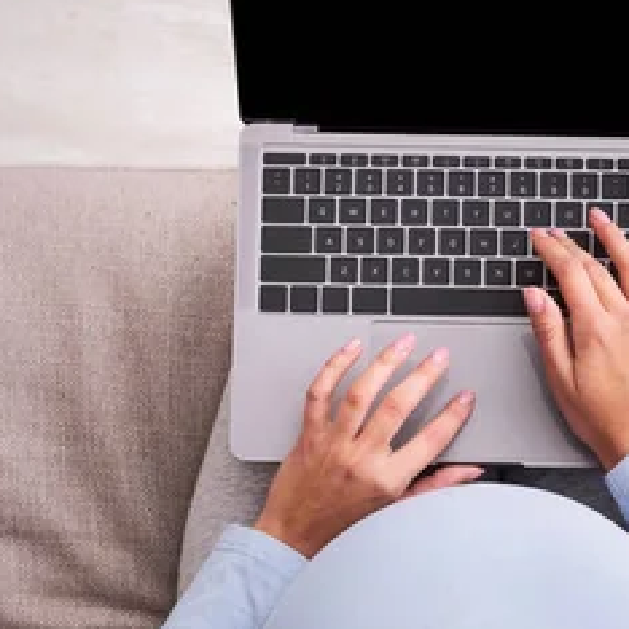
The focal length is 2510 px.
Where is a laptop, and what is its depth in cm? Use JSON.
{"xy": [477, 116], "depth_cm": 152.9}
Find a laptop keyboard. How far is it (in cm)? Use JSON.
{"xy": [458, 227], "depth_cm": 152.3}
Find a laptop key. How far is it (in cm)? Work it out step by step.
Location: (458, 302)
Endpoints: (393, 302), (522, 302)
Size in pixels = 522 − 393 = 129 px
True size ≈ 7.8 cm
Depth = focal length × true size / size in pixels = 2510 × 7.8 / 129 = 151.8 cm
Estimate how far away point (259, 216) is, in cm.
151.8
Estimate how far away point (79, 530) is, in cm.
156.0
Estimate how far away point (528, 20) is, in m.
1.511
